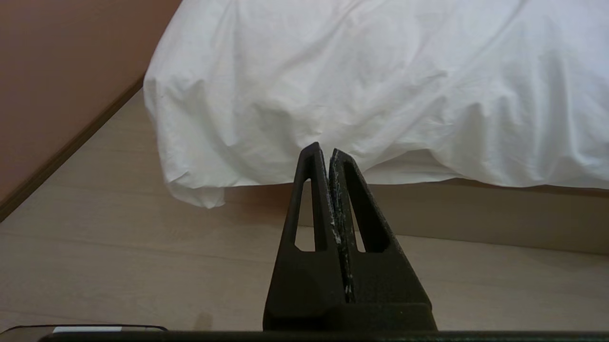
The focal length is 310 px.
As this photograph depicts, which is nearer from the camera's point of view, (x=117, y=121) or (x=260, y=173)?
(x=260, y=173)

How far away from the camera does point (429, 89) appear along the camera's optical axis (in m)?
0.453

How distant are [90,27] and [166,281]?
1.038 meters

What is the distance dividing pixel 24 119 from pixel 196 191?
0.803m

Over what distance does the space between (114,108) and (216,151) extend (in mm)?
1080

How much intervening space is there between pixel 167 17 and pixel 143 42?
282mm

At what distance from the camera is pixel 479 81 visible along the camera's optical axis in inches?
17.43

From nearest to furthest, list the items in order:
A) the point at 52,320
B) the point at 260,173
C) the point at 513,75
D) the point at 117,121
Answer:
the point at 513,75, the point at 260,173, the point at 52,320, the point at 117,121

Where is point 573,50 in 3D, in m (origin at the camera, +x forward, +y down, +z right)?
(0.440, -0.177, 0.384)

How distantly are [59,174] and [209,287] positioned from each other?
0.730 meters

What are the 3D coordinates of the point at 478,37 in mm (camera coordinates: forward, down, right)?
(447, -198, 252)

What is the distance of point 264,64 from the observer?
0.481 m

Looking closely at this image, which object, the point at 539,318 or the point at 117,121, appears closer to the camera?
the point at 539,318

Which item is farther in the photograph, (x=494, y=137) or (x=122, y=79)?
(x=122, y=79)

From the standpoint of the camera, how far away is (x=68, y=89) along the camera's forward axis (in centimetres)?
110.8

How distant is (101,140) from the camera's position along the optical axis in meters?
1.197

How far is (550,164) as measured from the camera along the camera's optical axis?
0.505 metres

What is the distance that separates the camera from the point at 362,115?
48.3 cm

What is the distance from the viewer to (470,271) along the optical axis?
0.825m

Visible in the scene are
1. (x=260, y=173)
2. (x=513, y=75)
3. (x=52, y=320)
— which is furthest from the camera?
(x=52, y=320)

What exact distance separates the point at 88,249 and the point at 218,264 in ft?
1.227

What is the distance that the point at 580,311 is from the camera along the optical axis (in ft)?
2.467

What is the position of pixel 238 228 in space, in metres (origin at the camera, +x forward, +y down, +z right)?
(0.906, 0.162, -0.196)
